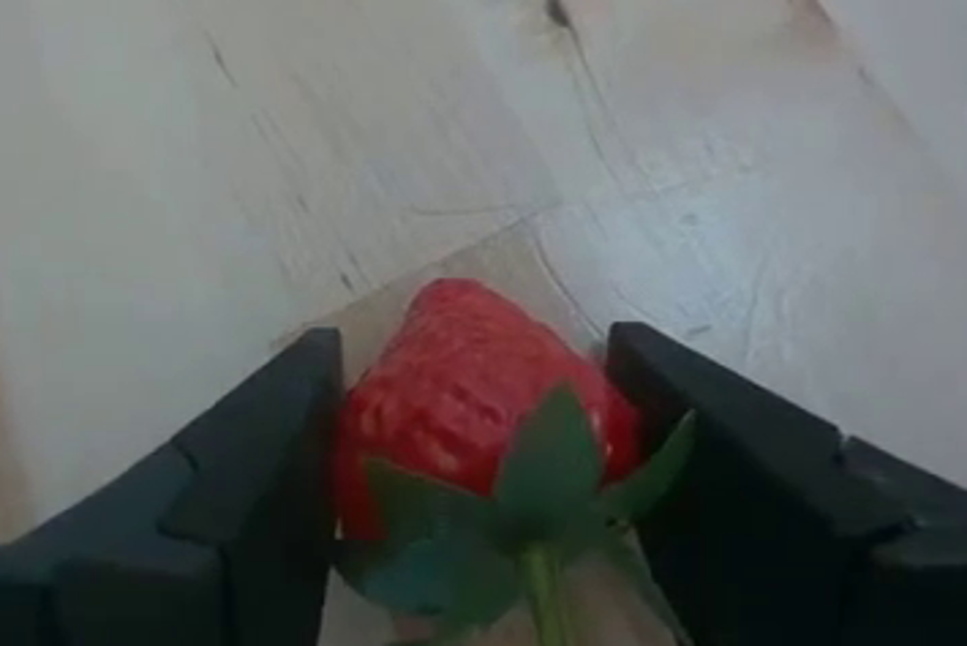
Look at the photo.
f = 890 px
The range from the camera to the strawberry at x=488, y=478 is 8.5 centimeters.
